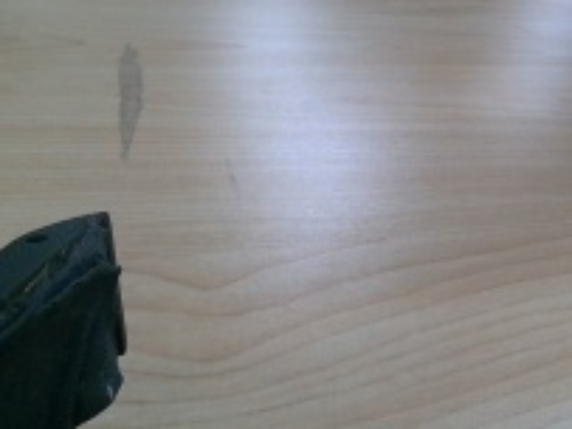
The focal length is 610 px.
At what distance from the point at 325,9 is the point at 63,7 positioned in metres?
0.139

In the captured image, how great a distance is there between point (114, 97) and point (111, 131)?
2.6 cm

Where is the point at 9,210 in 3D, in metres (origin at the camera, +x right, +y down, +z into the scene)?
(-0.082, -0.001, 0.195)

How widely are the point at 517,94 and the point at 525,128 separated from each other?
35 millimetres

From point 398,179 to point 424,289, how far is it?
58 millimetres

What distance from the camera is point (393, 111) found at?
0.880ft

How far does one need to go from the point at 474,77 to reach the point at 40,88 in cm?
20.1

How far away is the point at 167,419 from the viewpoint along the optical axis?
5.57 inches

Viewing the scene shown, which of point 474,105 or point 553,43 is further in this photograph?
point 553,43

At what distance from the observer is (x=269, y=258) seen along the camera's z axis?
187 mm

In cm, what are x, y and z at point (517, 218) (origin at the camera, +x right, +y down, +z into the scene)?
(8.4, 0.2, 21.3)

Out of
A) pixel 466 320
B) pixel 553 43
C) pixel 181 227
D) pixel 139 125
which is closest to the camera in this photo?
pixel 466 320

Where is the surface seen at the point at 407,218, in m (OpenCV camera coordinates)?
(0.042, 0.001, 0.208)

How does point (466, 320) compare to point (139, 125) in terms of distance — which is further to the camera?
point (139, 125)

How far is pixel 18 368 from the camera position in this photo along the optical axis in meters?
0.068

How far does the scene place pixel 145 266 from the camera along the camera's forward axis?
7.10 inches

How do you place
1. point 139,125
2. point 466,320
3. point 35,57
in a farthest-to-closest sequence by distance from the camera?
1. point 35,57
2. point 139,125
3. point 466,320

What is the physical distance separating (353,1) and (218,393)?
0.291 m

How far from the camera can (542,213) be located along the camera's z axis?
0.218 metres

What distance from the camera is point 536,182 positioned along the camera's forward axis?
0.767ft

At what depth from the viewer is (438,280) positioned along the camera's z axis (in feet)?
0.604

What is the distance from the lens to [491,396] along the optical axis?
15.1cm

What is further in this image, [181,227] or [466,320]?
[181,227]
